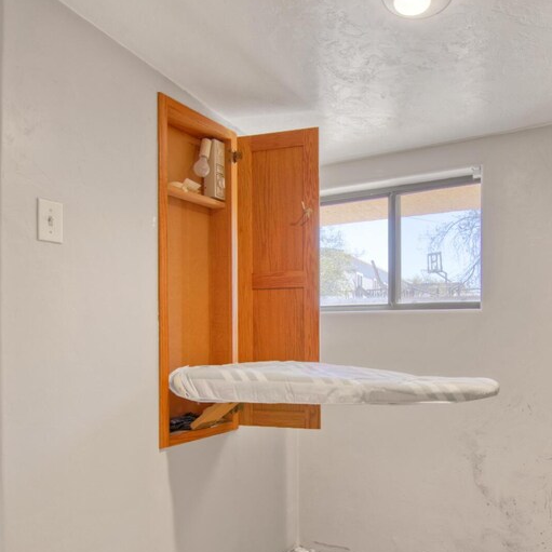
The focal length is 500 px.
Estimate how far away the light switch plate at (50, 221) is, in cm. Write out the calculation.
Edge pixels: (50, 200), (50, 243)
Real size ≈ 13.7 cm
Size in pixels = 243 − 200 = 43 px
Depth = focal length × real size ÷ size in pixels = 500 × 13.7 ÷ 43 = 159.3 cm
